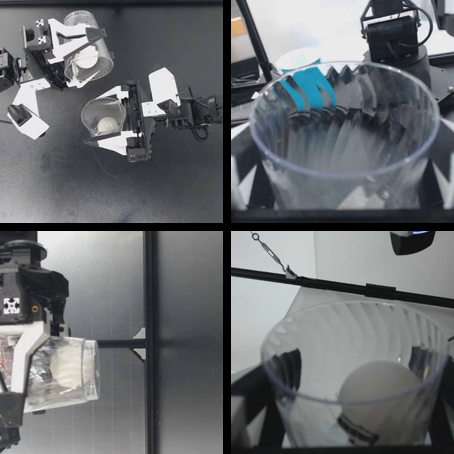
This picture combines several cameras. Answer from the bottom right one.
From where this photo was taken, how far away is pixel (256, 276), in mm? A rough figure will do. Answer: The camera is 852 mm from pixel (256, 276).
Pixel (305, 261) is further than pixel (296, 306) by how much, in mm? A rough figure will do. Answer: Roughly 132 mm farther from the camera.
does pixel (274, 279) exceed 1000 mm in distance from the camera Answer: No.
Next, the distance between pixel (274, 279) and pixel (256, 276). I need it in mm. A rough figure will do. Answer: About 55 mm apart.
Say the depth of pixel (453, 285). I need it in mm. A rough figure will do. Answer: Approximately 772 mm.
